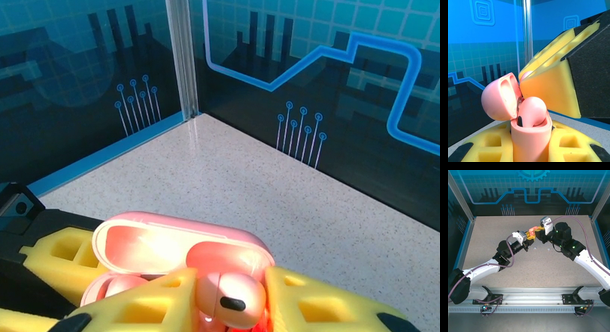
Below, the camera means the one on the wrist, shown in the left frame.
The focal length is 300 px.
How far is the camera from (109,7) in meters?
0.645

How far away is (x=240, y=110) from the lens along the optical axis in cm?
77.6

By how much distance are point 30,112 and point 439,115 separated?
760 millimetres

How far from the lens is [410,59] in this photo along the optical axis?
44.1 cm

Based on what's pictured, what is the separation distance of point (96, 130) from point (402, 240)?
71.4cm

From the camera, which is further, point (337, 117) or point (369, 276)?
point (337, 117)

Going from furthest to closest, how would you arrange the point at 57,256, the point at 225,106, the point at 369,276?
1. the point at 225,106
2. the point at 369,276
3. the point at 57,256

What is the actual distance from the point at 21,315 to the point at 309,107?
60.1cm

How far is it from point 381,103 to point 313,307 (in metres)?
0.522

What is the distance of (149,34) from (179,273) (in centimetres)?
76.0

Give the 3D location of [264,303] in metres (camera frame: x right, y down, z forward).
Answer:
(0.013, 0.039, 0.081)

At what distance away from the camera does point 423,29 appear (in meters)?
0.414

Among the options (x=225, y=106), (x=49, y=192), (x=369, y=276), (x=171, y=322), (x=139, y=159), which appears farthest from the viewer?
(x=225, y=106)

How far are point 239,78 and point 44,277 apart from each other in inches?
26.82

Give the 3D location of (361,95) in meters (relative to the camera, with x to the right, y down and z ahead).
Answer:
(0.254, -0.125, 0.520)

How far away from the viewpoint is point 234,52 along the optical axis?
0.697 meters

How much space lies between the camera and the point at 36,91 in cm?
61.6

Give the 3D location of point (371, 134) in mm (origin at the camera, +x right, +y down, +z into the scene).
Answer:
(282, -59, 541)

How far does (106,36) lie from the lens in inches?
26.21

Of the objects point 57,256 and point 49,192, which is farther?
point 49,192

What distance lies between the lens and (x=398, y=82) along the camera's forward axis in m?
0.466

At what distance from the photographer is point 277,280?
7.8cm

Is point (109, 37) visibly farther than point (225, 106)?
No
